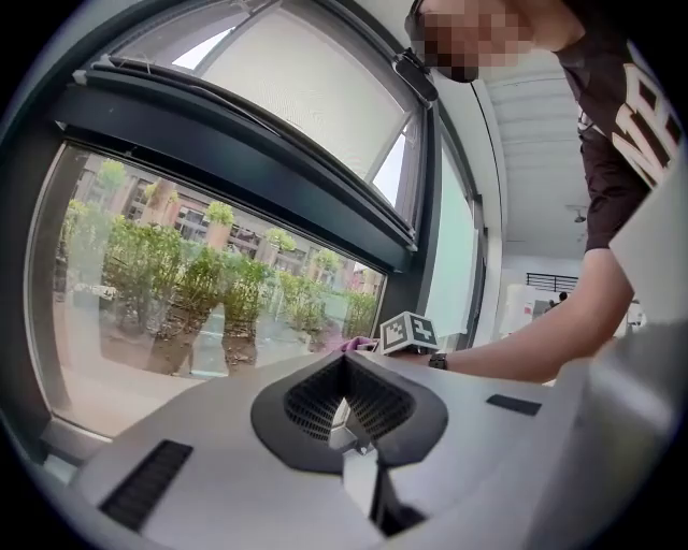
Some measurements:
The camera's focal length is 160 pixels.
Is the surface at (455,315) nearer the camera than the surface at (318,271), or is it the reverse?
The surface at (318,271)
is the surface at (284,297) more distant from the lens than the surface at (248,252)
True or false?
True
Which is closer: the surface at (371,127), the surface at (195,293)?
The surface at (195,293)
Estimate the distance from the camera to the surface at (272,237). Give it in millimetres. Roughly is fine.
302 mm
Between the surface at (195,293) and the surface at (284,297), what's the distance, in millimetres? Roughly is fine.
172 mm
